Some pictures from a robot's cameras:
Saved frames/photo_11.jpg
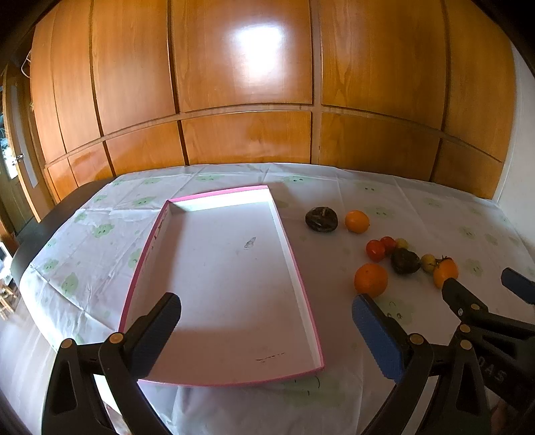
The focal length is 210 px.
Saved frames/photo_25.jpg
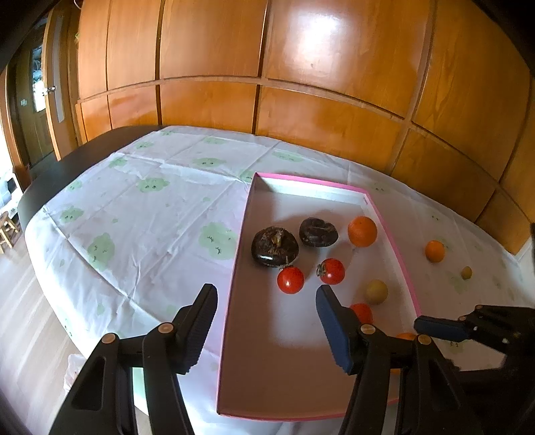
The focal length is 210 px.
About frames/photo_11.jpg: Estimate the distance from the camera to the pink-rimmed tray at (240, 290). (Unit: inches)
8.7 in.

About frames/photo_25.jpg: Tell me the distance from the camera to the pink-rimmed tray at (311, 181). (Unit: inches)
11.9 in.

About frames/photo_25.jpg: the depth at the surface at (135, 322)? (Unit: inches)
5.9 in.

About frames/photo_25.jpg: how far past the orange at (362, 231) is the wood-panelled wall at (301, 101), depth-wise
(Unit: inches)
7.7 in.

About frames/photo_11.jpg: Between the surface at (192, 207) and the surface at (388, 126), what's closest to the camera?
The surface at (192, 207).

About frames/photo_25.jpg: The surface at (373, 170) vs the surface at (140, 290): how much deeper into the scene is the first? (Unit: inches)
10.7 in.

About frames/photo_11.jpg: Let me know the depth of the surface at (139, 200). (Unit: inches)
16.2 in.

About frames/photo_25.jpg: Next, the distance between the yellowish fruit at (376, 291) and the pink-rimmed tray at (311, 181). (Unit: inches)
7.4 in.

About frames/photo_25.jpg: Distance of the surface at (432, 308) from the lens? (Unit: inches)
7.6 in.

